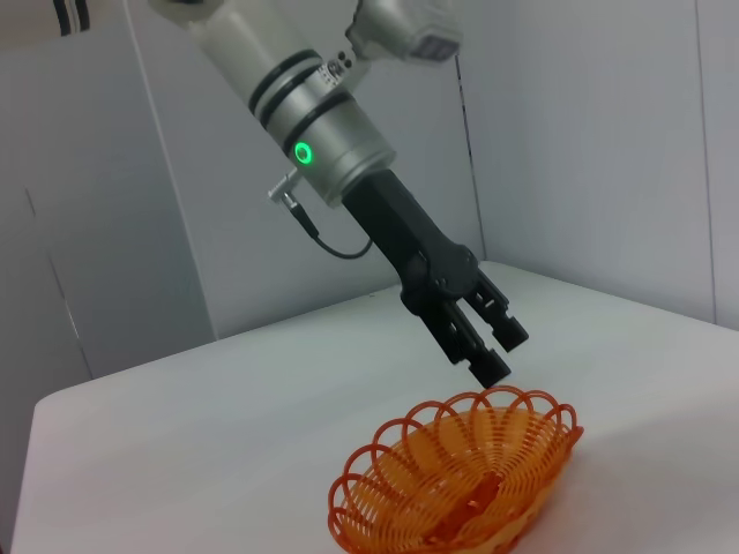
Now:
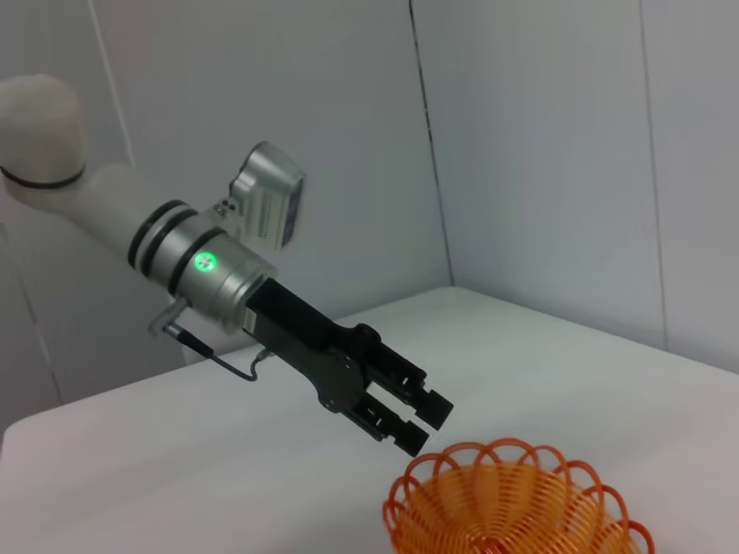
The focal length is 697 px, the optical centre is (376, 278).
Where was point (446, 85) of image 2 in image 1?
[481, 50]
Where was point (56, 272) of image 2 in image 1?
[84, 248]
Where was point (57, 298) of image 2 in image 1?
[85, 273]
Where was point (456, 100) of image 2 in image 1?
[492, 66]
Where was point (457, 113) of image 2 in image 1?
[493, 79]
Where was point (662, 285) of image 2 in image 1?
[714, 255]
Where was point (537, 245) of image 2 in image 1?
[577, 215]
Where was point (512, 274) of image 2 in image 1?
[549, 246]
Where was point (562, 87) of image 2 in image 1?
[608, 46]
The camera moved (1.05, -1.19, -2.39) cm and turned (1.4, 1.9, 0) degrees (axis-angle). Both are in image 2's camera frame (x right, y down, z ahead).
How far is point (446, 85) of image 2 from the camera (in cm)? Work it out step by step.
In image 1: (481, 50)
Lens distortion: small
With the camera's turn undone = (481, 50) rotated by (-1.4, -1.9, 0) degrees = (457, 70)
Disparity in y = 70 − 85 = -15 px
Pixels from centre = 70 − 278 = -208 px
Depth = (focal length × move down − pixels from centre × move ahead) / disparity = (697 × (-1.19) − (-208) × (-2.39)) / (-15) = (-829.43 − 497.12) / (-15) = -1326.55 / (-15) = 88.4 cm
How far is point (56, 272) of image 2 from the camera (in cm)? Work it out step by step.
In image 1: (84, 248)
Lens distortion: small
With the camera's turn undone = (84, 248) rotated by (-1.4, -1.9, 0) degrees = (57, 265)
Disparity in y = 265 − 272 = -7 px, too small to triangulate
Depth by eye ≈ 107.2 cm
